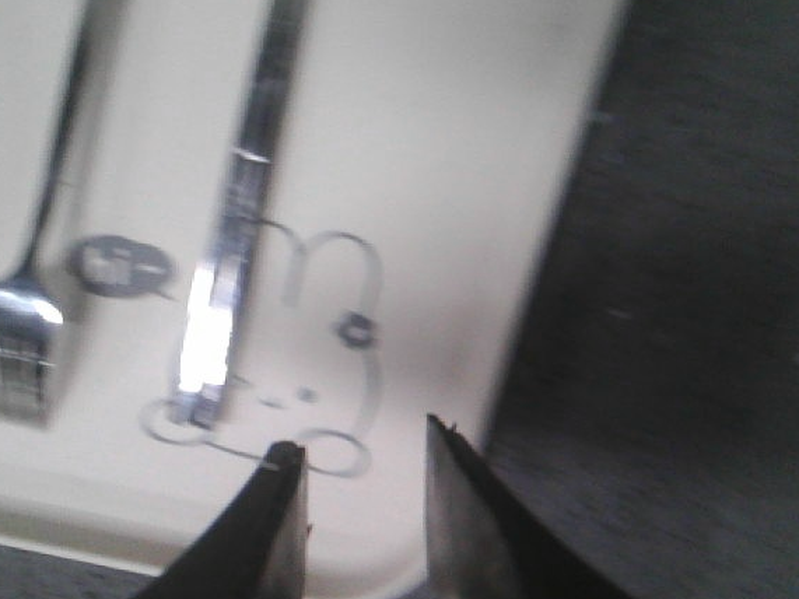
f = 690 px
Q1. what correction lines the end effector up with the white plate located at <441, 97>? horizontal and vertical
A1. That's 2 cm to the right and 6 cm up.

Q2. How far must I push the gripper forward so the fingertips line up with the silver fork located at <18, 318>?
A2. 8 cm more.

Q3. Is the silver fork located at <18, 318> on the gripper's right or left side?
A3. I'm going with left.

